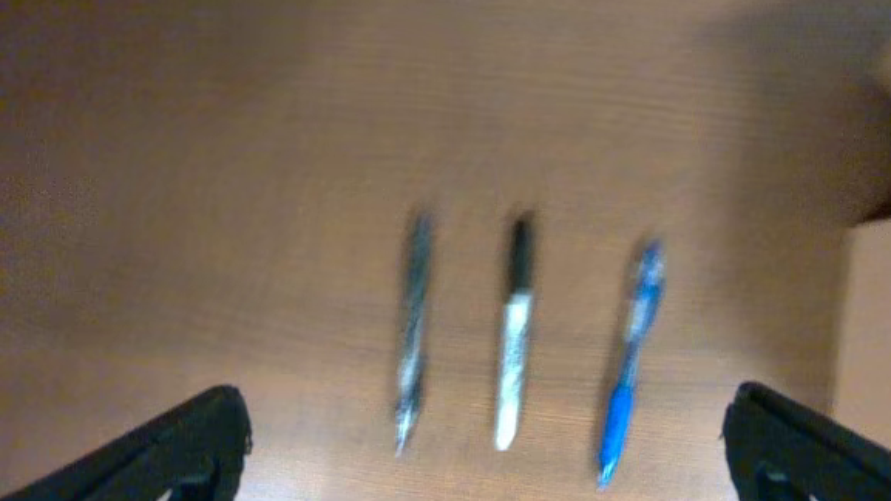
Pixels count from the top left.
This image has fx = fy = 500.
How far away from the fingertips is the blue pen located at (x=650, y=286) (cm)?
Around 22.7 centimeters.
